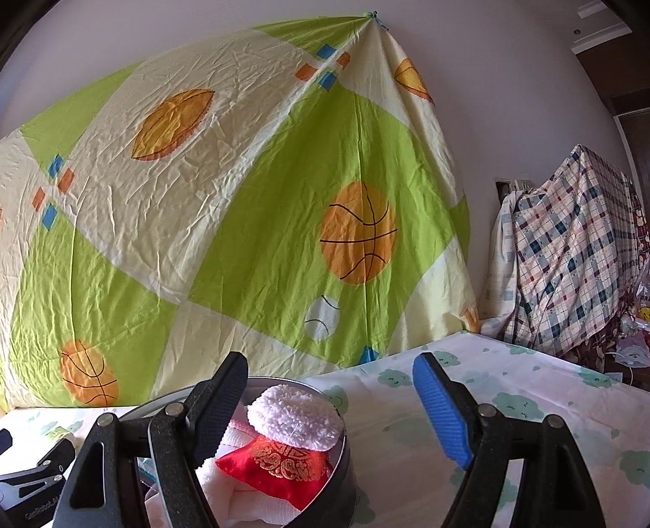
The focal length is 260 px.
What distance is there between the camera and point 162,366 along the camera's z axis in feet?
1.159

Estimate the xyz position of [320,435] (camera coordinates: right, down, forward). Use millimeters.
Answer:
(-4, 119, 156)

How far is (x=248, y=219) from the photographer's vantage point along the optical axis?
14.89 inches

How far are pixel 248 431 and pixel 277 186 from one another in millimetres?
335

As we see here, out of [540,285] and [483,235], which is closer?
[540,285]

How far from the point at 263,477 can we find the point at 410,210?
42.9cm

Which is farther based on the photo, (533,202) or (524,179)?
(524,179)

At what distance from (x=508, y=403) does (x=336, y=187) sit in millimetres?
394

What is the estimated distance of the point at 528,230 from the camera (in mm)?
432

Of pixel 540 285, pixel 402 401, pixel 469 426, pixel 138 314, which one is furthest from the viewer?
pixel 540 285

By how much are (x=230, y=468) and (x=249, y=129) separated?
0.431 meters

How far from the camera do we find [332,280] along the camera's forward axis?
413 millimetres

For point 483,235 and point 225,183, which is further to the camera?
point 483,235

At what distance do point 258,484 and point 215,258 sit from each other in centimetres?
30.7

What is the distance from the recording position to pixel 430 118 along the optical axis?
0.426m

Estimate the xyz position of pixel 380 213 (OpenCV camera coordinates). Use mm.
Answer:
(92, -86, 429)

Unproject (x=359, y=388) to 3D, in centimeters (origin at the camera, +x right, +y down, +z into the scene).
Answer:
(4.9, 17.7, 34.6)

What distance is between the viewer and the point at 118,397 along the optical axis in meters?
0.325

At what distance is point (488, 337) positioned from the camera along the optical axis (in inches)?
15.71

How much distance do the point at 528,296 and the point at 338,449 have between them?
1.672 ft

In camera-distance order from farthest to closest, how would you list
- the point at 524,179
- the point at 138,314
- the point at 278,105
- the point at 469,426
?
the point at 524,179 → the point at 278,105 → the point at 138,314 → the point at 469,426

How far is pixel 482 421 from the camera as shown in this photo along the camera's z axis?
6.1cm

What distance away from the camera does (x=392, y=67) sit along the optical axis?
1.443 ft
